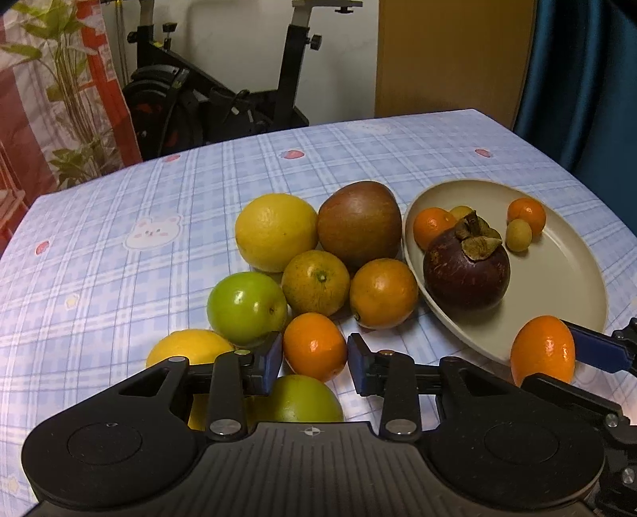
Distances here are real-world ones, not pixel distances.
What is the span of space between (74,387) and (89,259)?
0.138 m

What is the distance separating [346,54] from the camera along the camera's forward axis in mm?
939

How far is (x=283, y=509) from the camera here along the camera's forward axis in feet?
0.123

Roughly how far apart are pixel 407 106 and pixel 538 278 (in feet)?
1.566

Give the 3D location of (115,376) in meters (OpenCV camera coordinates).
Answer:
(-0.136, 0.077, 0.160)

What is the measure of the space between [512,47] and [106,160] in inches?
46.48

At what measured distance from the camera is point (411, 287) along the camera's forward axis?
162 millimetres

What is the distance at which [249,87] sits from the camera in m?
1.087

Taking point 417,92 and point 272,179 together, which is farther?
point 417,92

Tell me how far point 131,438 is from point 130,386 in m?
0.027

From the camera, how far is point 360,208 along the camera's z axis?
174 millimetres

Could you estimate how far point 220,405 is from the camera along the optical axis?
0.220ft

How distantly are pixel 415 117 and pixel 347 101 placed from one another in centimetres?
79.3

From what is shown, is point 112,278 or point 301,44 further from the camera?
point 301,44

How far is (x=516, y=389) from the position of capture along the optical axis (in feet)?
0.215

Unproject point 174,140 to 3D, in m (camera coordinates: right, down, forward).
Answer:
(-0.555, -0.493, 1.013)

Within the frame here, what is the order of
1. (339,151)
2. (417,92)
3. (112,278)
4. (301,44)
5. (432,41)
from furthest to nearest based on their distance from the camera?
(301,44)
(417,92)
(432,41)
(339,151)
(112,278)

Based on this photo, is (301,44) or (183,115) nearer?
(301,44)

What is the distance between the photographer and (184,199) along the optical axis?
0.288 meters

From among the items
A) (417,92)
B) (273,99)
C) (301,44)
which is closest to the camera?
(417,92)

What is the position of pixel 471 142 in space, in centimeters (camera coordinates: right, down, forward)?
(23.3, -18.1, 36.6)

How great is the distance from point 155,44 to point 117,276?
1012 mm

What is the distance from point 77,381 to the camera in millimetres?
154
